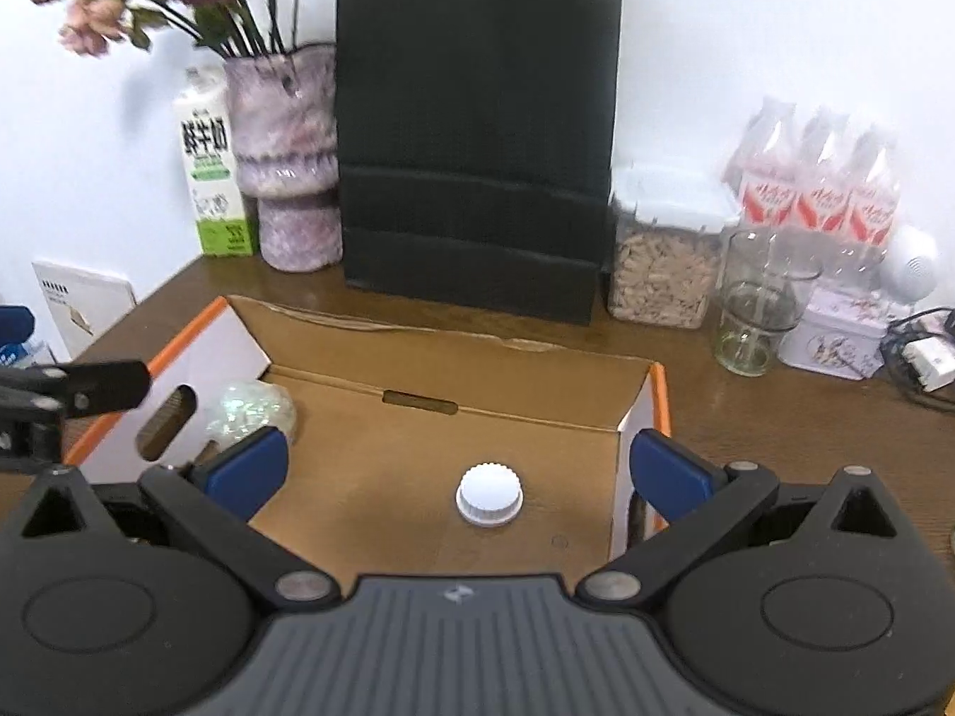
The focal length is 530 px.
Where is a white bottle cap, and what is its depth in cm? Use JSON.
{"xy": [490, 494], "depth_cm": 30.6}
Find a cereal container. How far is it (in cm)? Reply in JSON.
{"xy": [663, 249], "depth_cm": 43.5}
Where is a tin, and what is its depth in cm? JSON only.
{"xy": [834, 331], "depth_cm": 39.1}
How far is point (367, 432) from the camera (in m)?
0.369
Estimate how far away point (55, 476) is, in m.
0.073
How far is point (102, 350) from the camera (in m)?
0.448
